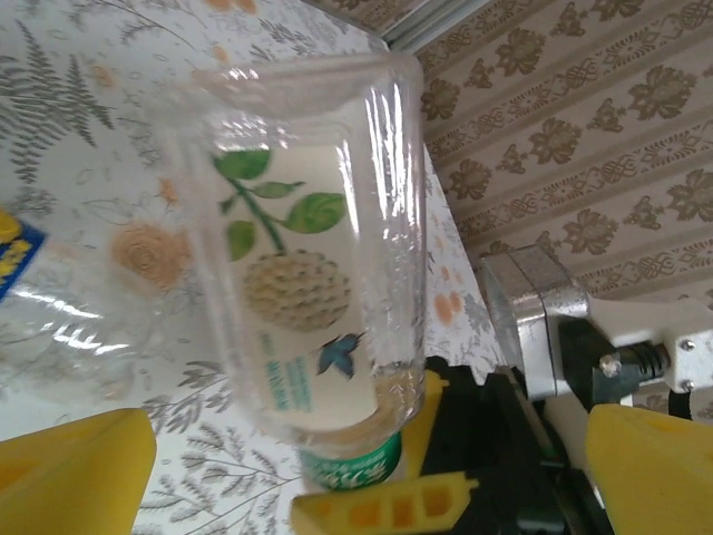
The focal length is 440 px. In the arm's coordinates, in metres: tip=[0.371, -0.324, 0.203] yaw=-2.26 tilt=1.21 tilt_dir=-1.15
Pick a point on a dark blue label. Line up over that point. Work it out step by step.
Dark blue label: pixel (16, 259)
Going straight down, the gripper lands at: (58, 480)
Gap right in the image: about -0.056 m
Gap up in the image: about 0.068 m
Image right, in the arm's axes = (cos(yaw), sin(yaw)) = (cos(-2.26), sin(-2.26)) = (-0.636, -0.772)
Image up, in the arm's axes = (-sin(yaw), cos(yaw)) = (0.772, -0.636)
Move = gap right * image right + gap up * image up = -0.056 * (-0.636, -0.772) + 0.068 * (0.772, -0.636) = (0.088, 0.000) m
New position = tip + move = (0.371, -0.324) + (0.088, 0.000) = (0.459, -0.324) m
Length of the move = sqrt(0.088^2 + 0.000^2) = 0.088 m
Lined up already (within 0.02 m)? 0.088 >= 0.02, so no
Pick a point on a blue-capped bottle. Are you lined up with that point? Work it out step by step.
Blue-capped bottle: pixel (80, 317)
Going straight down, the gripper lands at: (58, 480)
Gap right in the image: about -0.015 m, after correcting for the viewing angle (in raw pixels, the point is right of the landing spot)
Gap up in the image: about 0.075 m
Image right, in the arm's axes = (cos(yaw), sin(yaw)) = (cos(-2.26), sin(-2.26)) = (-0.636, -0.772)
Image up, in the arm's axes = (-sin(yaw), cos(yaw)) = (0.772, -0.636)
Move = gap right * image right + gap up * image up = -0.015 * (-0.636, -0.772) + 0.075 * (0.772, -0.636) = (0.067, -0.036) m
New position = tip + move = (0.371, -0.324) + (0.067, -0.036) = (0.438, -0.360) m
Length of the move = sqrt(0.067^2 + (-0.036)^2) = 0.076 m
Lined up (within 0.02 m)? 0.076 >= 0.02, so no
